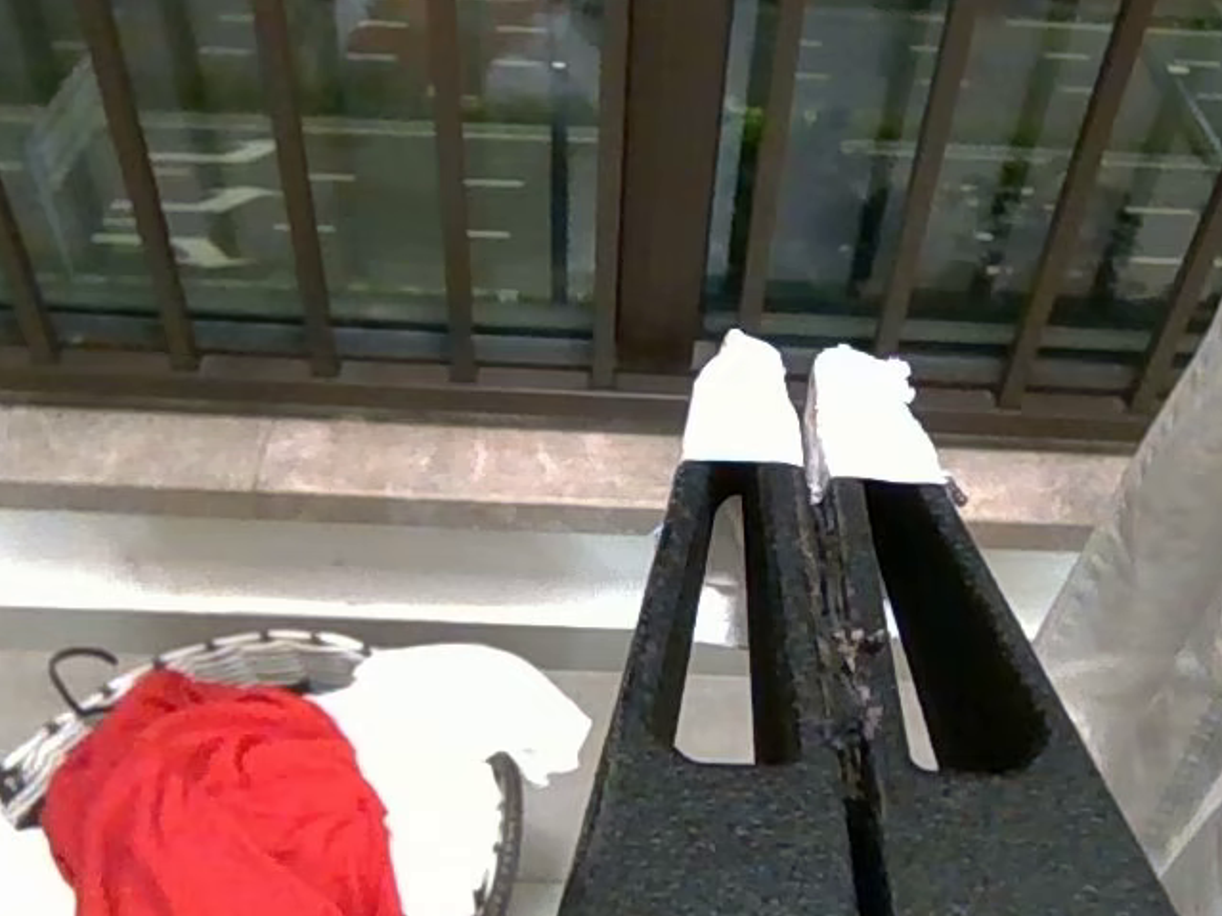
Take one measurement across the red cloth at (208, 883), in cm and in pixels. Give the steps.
Physical size ~ 19.5 cm
Endpoints: (76, 892), (390, 872)
Size in pixels = sqrt((390 - 76)**2 + (892 - 872)**2) = 315 px
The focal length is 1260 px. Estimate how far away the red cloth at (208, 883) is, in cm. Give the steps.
Distance from the camera = focal length * physical size / size in pixels = 1260 * 19.5 / 315 = 78.0 cm
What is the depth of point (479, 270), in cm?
115.9
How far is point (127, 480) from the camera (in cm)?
117.0
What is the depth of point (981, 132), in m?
1.040
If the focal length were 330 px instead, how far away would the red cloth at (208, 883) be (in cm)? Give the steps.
Distance from the camera = focal length * physical size / size in pixels = 330 * 19.5 / 315 = 20.4 cm
